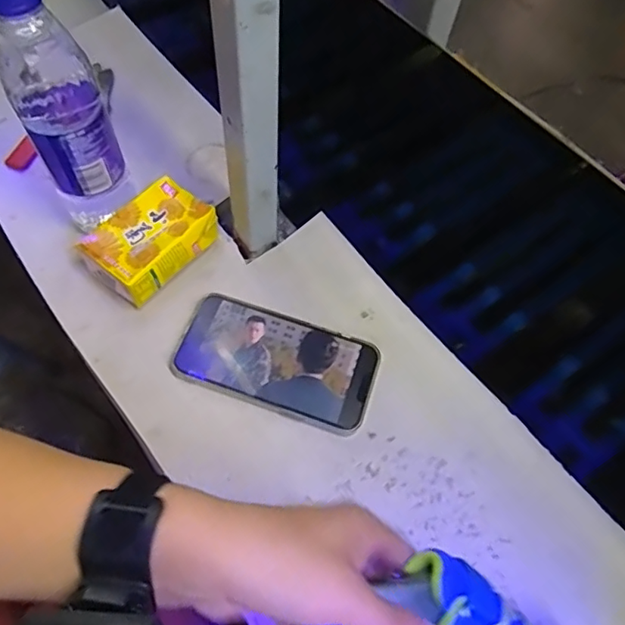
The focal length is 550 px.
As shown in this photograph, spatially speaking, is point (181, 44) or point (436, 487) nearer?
point (436, 487)

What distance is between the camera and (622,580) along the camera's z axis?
1.317ft

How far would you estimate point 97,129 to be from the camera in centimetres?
41.3

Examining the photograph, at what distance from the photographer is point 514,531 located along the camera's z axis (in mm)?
417

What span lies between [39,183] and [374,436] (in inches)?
16.14

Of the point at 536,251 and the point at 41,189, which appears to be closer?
the point at 41,189

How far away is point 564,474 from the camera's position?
43.9cm

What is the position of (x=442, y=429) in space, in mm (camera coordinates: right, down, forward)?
(103, 93, 446)

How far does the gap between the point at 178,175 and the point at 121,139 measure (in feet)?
0.243

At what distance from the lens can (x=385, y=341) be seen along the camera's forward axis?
48.5 centimetres

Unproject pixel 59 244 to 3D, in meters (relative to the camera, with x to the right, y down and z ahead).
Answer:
(-0.238, -0.065, 0.508)

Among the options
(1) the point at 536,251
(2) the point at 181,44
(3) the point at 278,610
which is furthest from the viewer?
(2) the point at 181,44

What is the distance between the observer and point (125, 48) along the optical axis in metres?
0.636

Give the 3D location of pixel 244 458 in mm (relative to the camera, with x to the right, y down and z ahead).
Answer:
(-54, 113, 431)

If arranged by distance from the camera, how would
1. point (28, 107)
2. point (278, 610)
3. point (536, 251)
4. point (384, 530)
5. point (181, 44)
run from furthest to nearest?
point (181, 44), point (536, 251), point (28, 107), point (384, 530), point (278, 610)

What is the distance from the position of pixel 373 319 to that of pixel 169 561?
27.8 cm

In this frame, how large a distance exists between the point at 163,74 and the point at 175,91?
0.113 ft

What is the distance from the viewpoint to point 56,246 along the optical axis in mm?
507

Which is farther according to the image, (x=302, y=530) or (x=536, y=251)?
(x=536, y=251)

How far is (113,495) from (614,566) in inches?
13.90

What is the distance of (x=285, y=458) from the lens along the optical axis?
43.1cm

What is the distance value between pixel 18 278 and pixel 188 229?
3.275 ft

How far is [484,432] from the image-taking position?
44.7 cm
